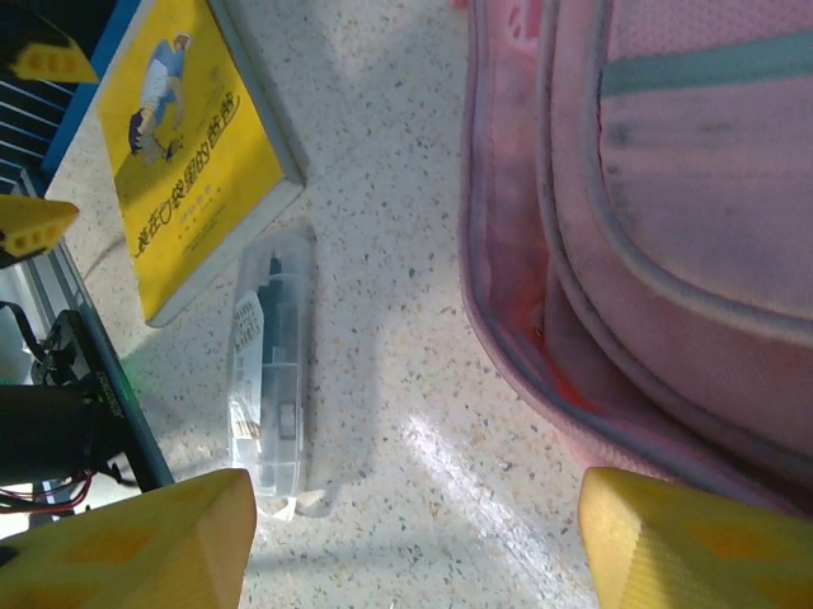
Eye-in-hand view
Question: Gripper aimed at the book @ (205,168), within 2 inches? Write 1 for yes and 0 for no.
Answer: 0

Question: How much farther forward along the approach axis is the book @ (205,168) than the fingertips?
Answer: 23.6 centimetres.

